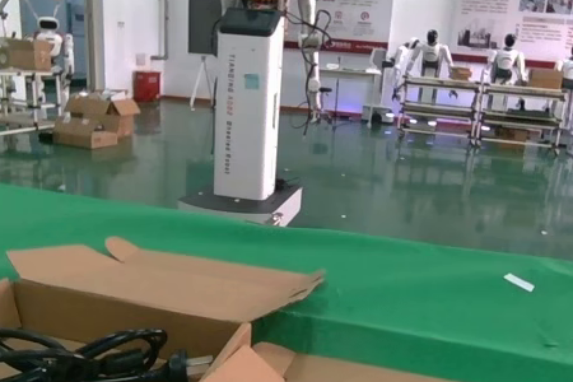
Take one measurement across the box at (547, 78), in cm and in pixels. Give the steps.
Actual size ~ 34.1 cm
Opposite edges: (530, 77), (562, 80)
Size in the image = sqrt((562 - 530)**2 + (80 - 77)**2) = 32 px
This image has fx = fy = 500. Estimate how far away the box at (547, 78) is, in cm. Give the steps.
Distance from the camera = focal length * actual size / size in the image = 500 * 34.1 / 32 = 532.8 cm
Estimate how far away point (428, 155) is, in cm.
523.7
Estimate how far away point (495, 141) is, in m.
5.979
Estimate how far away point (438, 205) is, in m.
3.698
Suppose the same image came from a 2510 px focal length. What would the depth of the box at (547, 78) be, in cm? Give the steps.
Distance from the camera = focal length * actual size / size in the image = 2510 * 34.1 / 32 = 2674.7 cm
